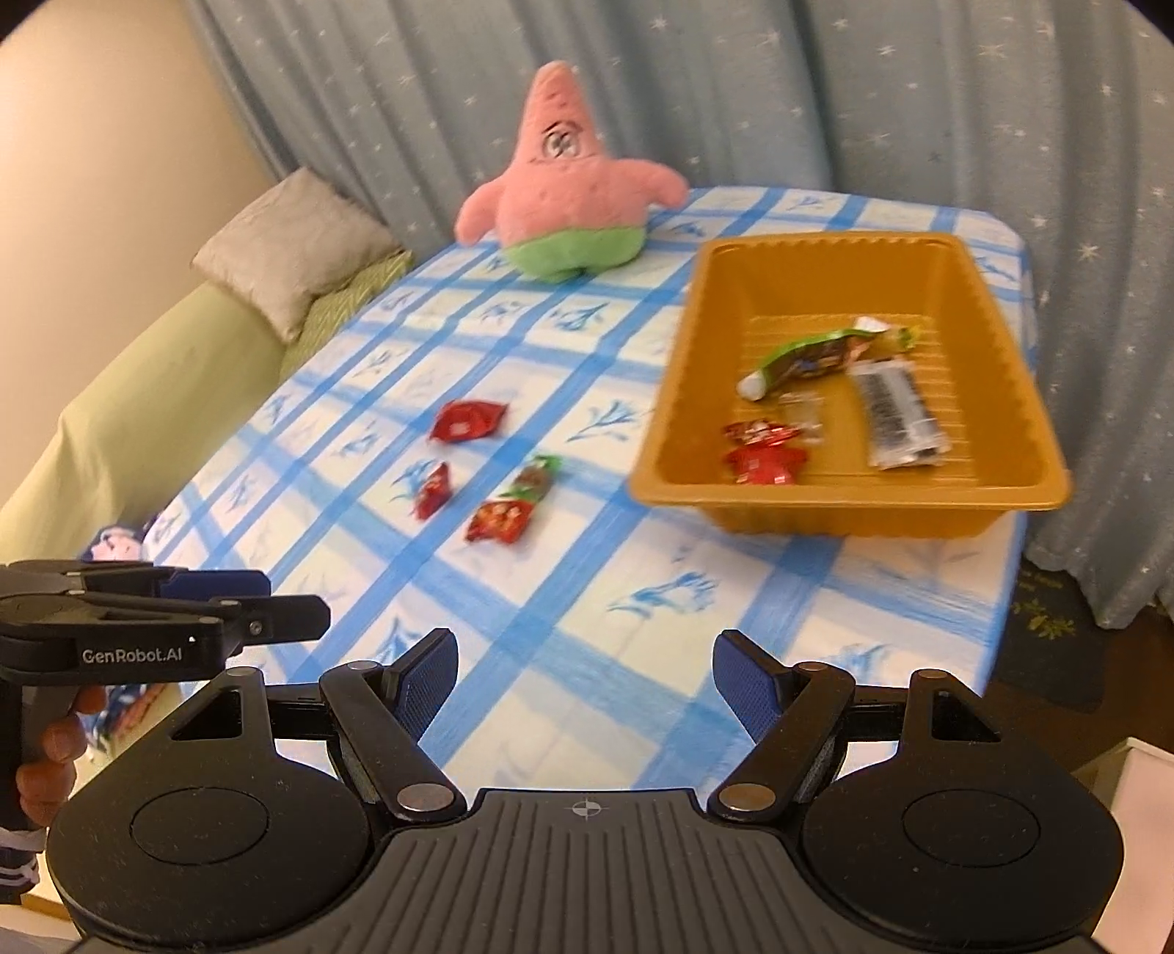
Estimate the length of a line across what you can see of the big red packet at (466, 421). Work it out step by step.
Real size ≈ 5.7 cm
Edge pixels: (434, 421), (502, 421)
Apparent size = 502 - 434 = 68 px
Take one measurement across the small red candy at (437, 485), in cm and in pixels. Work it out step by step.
Real size ≈ 4.7 cm
Edge pixels: (416, 519), (450, 467)
Apparent size = sqrt((450 - 416)^2 + (519 - 467)^2) = 62 px
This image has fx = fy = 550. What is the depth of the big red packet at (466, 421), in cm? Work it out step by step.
Distance from the camera = focal length * real size / apparent size = 550 * 5.7 / 68 = 46.1 cm
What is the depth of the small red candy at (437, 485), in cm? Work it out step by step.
Distance from the camera = focal length * real size / apparent size = 550 * 4.7 / 62 = 41.7 cm
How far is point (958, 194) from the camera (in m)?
0.497
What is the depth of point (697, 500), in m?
0.247
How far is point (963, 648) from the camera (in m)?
0.214
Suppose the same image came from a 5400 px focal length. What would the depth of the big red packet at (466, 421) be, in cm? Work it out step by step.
Distance from the camera = focal length * real size / apparent size = 5400 * 5.7 / 68 = 452.6 cm
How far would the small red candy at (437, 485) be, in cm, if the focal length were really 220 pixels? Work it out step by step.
Distance from the camera = focal length * real size / apparent size = 220 * 4.7 / 62 = 16.7 cm
